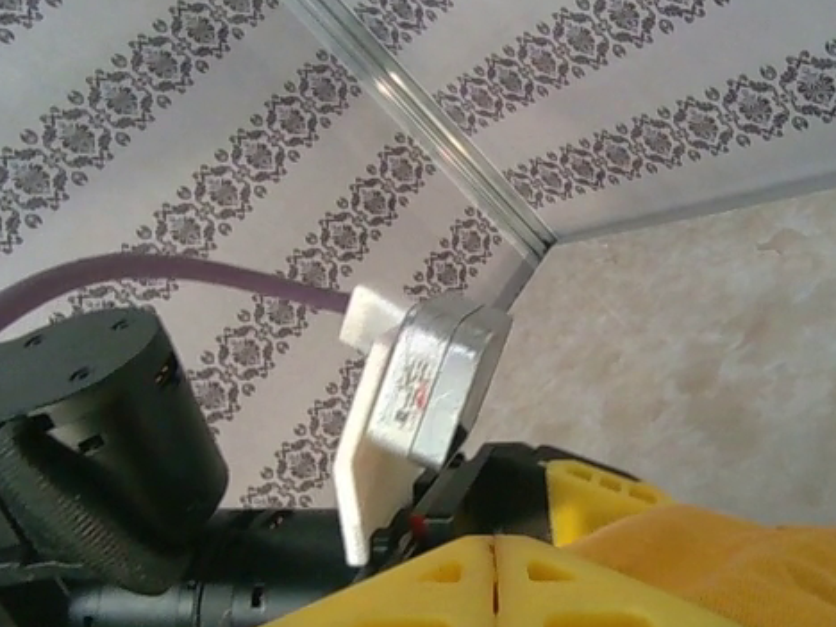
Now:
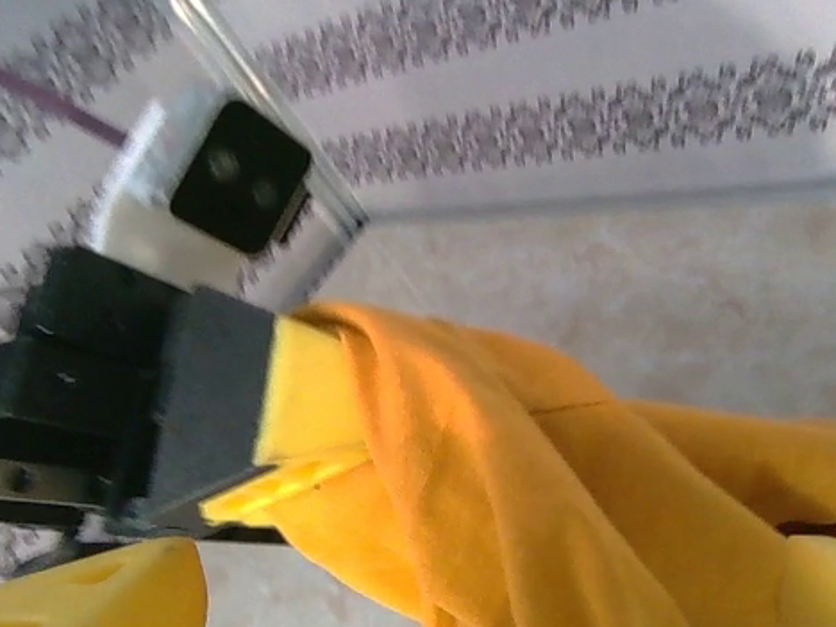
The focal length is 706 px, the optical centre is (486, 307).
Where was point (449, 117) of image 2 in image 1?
[618, 124]
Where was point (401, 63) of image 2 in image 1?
[563, 77]
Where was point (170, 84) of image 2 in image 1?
[362, 137]
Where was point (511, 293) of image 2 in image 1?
[693, 292]
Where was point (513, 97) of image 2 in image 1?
[679, 93]
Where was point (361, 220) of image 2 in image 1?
[548, 241]
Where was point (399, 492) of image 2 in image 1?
moved
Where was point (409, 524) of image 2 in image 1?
moved
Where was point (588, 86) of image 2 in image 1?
[756, 67]
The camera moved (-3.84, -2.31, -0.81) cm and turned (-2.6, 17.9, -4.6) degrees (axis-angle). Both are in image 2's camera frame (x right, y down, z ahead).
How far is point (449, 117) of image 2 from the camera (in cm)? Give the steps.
Match in image 1: (618, 124)
Lens distortion: small
With the camera's turn undone = (618, 124) rotated by (2.6, -17.9, 4.6) degrees = (412, 94)
Shift in x = 412 − 449 = -37 px
Pixels from centre = 412 − 486 = -74 px
Depth = (focal length × move right − pixels from centre × move ahead) ÷ shift = (706 × (-3.84) − (-74) × (-0.81)) ÷ (-37) = (-2711.04 − 59.94) ÷ (-37) = -2770.98 ÷ (-37) = 74.9 cm
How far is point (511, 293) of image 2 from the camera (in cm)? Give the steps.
Match in image 1: (693, 292)
Lens distortion: small
With the camera's turn undone = (693, 292) rotated by (2.6, -17.9, 4.6) degrees = (469, 268)
Shift in x = 469 − 511 = -42 px
Pixels from centre = 469 − 486 = -17 px
Depth = (focal length × move right − pixels from centre × move ahead) ÷ shift = (706 × (-3.84) − (-17) × (-0.81)) ÷ (-42) = (-2711.04 − 13.77) ÷ (-42) = -2724.81 ÷ (-42) = 64.9 cm
